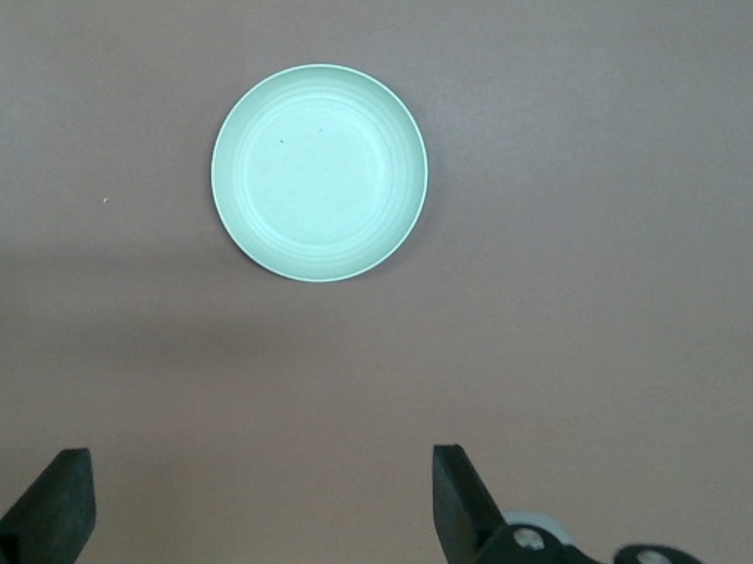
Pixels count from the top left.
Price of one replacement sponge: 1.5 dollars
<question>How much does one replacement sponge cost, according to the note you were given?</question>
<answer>1.5 dollars</answer>
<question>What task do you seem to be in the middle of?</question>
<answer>I seem to be positioned over a surface with a plate on it, but my gripper isn't holding anything visible, so the exact task isn't clear.</answer>
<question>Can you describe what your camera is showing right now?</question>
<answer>A round, pale green plate sits on a plain greyish-brown surface, with the dark fingers of my gripper showing along the bottom edge.</answer>
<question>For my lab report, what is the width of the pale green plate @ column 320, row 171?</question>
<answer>0.229 metres.</answer>
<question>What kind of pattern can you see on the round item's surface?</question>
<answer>Faint concentric rings</answer>
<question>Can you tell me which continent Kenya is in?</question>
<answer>Kenya is in Africa.</answer>
